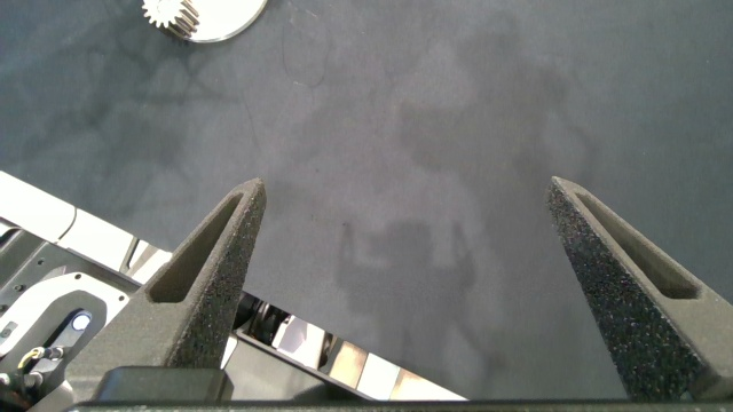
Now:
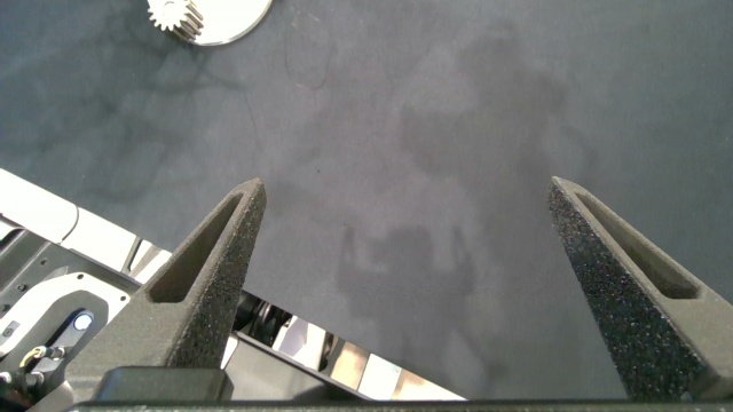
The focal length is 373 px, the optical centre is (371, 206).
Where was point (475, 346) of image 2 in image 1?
[476, 345]
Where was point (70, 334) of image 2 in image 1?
[68, 334]
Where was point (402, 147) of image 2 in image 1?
[402, 145]
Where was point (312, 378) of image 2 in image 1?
[311, 377]
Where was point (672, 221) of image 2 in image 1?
[674, 220]
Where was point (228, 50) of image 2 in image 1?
[224, 48]
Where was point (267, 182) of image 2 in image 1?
[266, 182]
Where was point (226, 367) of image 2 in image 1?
[225, 367]
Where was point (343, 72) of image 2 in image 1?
[341, 70]
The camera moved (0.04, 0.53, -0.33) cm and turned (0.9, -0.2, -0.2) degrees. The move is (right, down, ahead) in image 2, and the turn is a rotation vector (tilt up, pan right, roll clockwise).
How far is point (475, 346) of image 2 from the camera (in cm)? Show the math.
Same point in image 1: (476, 345)
Lens distortion: small
Without the rotation = (476, 345) rotated by (-0.9, 0.2, 0.2) degrees = (478, 352)
Shift in y = 352 - 346 = 6 px, too small to triangulate
Depth ~ 35.1 cm
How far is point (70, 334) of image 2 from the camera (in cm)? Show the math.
Same point in image 1: (68, 334)
Lens distortion: small
Without the rotation = (68, 334) rotated by (-0.9, 0.2, 0.2) degrees = (68, 339)
Shift in y = 339 - 334 = 5 px, too small to triangulate
Depth ~ 42.9 cm
